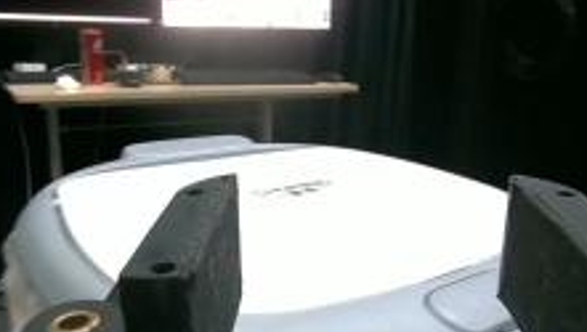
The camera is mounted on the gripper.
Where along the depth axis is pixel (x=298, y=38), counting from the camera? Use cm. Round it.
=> 225 cm
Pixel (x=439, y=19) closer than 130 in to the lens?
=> Yep
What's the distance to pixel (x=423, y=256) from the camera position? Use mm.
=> 188 mm
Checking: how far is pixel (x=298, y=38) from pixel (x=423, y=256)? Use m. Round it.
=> 2.12 m
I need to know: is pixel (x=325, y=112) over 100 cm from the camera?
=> Yep
